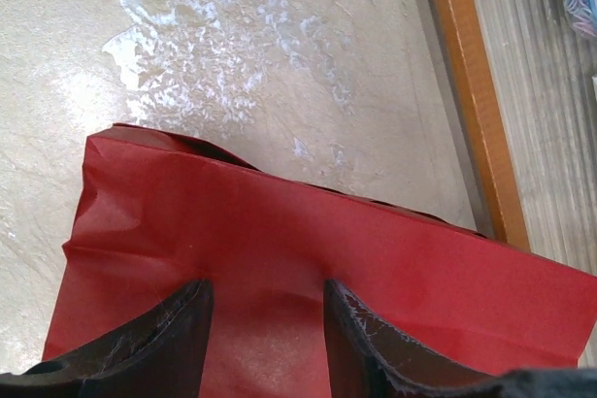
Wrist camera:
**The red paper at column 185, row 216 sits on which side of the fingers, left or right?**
left

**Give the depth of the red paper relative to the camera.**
0.146 metres

